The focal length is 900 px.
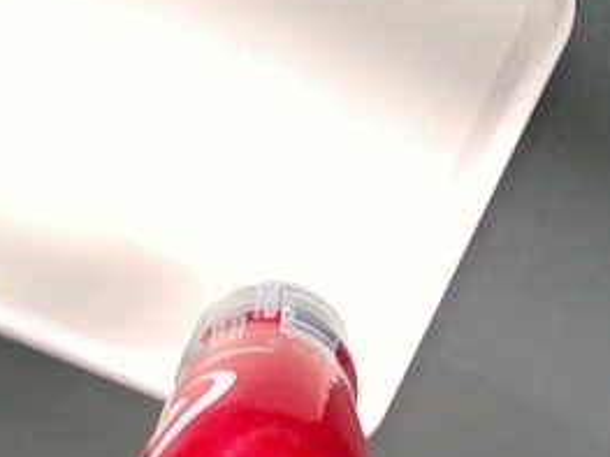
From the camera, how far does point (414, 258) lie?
432mm

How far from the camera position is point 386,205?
1.402 feet

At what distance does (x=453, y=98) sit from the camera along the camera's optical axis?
0.422 m

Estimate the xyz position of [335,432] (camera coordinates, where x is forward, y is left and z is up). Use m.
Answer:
(0.172, -0.006, -0.040)

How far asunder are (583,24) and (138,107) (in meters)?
0.208

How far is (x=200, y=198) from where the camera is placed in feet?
1.378

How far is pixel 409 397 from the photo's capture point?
443mm

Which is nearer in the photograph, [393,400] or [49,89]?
[49,89]

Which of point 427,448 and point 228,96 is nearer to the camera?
point 228,96

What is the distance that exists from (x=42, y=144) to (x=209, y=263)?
0.094 metres

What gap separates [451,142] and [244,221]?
0.103 metres

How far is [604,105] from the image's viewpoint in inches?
16.87

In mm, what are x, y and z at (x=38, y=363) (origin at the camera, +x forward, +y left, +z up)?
(426, 129, -66)

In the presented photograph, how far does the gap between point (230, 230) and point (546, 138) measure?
0.509 ft

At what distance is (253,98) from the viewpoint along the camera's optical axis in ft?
1.363

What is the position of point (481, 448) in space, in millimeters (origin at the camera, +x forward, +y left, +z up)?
(449, -89, -113)

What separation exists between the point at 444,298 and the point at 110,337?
0.163 m

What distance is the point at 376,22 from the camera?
1.361ft

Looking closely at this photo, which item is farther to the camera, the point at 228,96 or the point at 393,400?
the point at 393,400

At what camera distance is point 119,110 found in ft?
1.350

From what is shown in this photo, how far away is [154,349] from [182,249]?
5.1 centimetres
